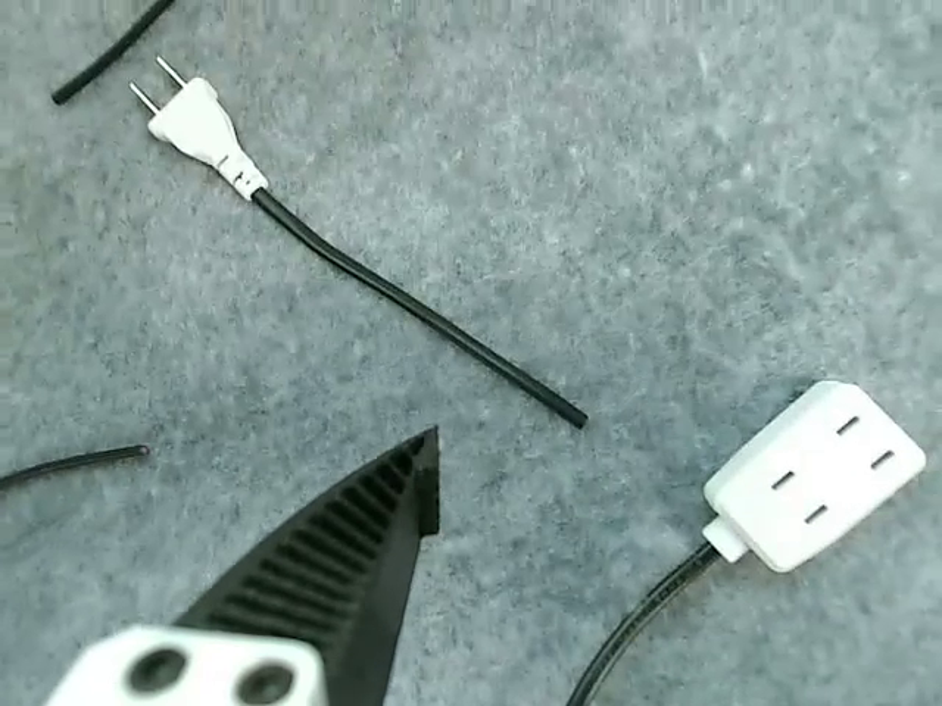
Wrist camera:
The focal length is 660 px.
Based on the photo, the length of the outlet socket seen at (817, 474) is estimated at 2 inches.
